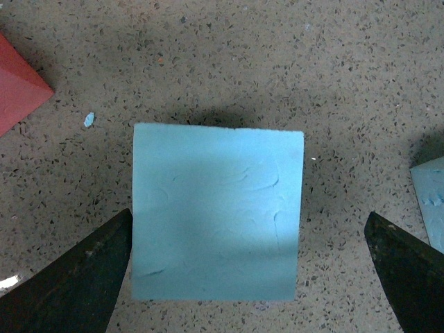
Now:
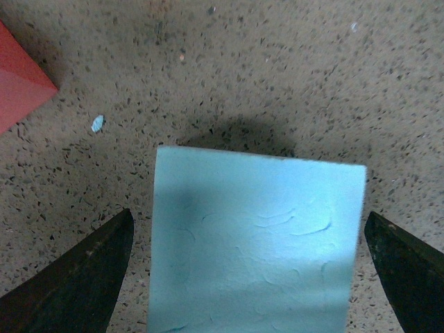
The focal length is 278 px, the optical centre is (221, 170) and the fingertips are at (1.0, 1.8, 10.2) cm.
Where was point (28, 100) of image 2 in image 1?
[28, 101]
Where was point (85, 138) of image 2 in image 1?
[79, 133]
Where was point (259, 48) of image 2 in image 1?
[226, 50]
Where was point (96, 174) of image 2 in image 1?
[89, 164]
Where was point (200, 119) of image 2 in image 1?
[178, 112]
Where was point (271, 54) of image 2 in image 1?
[237, 54]
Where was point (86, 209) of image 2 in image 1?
[81, 195]
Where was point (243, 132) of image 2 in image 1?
[217, 122]
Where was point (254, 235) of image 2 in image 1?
[216, 191]
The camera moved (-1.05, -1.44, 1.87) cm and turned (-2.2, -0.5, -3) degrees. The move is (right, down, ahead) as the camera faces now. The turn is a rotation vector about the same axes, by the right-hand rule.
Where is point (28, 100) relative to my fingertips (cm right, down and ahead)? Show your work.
Match in image 1: (28, 101)
Lens distortion: small
Corrected for the turn = (28, 101) rotated by (2.2, 0.5, 3) degrees = (34, 80)
Parallax in y = 80 - 100 = -20 px
Pixels from centre = 80 - 170 = -90 px
Depth = (focal length × move down - pixels from centre × move ahead) / parallax = (278 × (-1.44) - (-90) × 1.87) / (-20) = (-400.32 - (-168.3)) / (-20) = -232.02 / (-20) = 11.6 cm
Right of the camera = (x - centre x) × depth / focal length = (28 - 221) × 11.6 / 278 = -8.1 cm
Down from the camera = (y - centre y) × depth / focal length = (100 - 170) × 11.6 / 278 = -2.9 cm
From the fingertips = (right, down, depth) - fingertips = (-8.1, -2.9, 11.6) - (1.0, 1.8, 10.2) = (-9.1, -4.7, 1.4) cm
Between the fingers? no
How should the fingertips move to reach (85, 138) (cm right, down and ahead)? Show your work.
Match in image 1: (79, 133)
Lens distortion: small
Corrected for the turn = (79, 133) rotated by (2.2, 0.5, 3) degrees = (84, 115)
Parallax in y = 115 - 138 = -23 px
Pixels from centre = 115 - 170 = -55 px
Depth = (focal length × move down - pixels from centre × move ahead) / parallax = (278 × (-1.44) - (-55) × 1.87) / (-23) = (-400.32 - (-102.85)) / (-23) = -297.47 / (-23) = 12.9 cm
Right of the camera = (x - centre x) × depth / focal length = (85 - 221) × 12.9 / 278 = -6.3 cm
Down from the camera = (y - centre y) × depth / focal length = (138 - 170) × 12.9 / 278 = -1.5 cm
From the fingertips = (right, down, depth) - fingertips = (-6.3, -1.5, 12.9) - (1.0, 1.8, 10.2) = (-7.3, -3.3, 2.7) cm
Between the fingers? no
